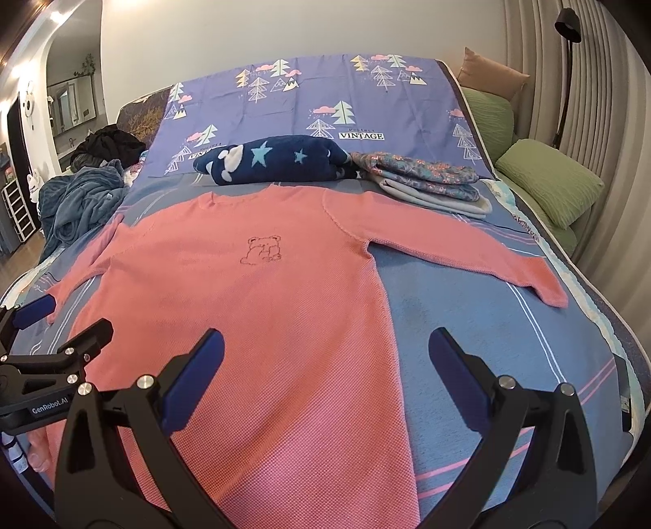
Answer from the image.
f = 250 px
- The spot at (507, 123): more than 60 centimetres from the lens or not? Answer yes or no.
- yes
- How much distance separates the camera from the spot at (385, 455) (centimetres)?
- 11.8 centimetres
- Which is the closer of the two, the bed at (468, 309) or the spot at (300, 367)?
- the spot at (300, 367)
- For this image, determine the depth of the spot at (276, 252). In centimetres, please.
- 28.9 centimetres
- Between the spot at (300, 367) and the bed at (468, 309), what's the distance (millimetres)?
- 172 millimetres
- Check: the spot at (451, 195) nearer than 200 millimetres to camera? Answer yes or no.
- no
